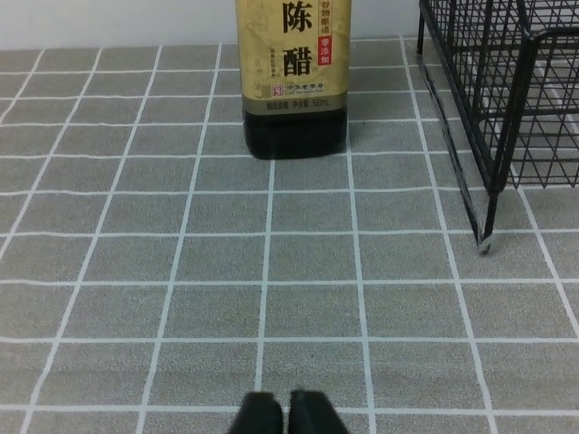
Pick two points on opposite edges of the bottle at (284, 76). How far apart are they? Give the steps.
Actual size ≈ 6.1 cm
Edge pixels: (240, 76), (347, 76)
Size in pixels = 347 - 240 = 107 px
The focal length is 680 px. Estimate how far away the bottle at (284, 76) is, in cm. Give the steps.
Depth = focal length · actual size / size in pixels = 680 · 6.1 / 107 = 38.8 cm
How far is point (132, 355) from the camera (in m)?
0.309
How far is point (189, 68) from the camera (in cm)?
52.0
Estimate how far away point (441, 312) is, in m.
0.322
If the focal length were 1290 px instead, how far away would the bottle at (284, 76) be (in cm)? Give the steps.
Depth = focal length · actual size / size in pixels = 1290 · 6.1 / 107 = 73.5 cm
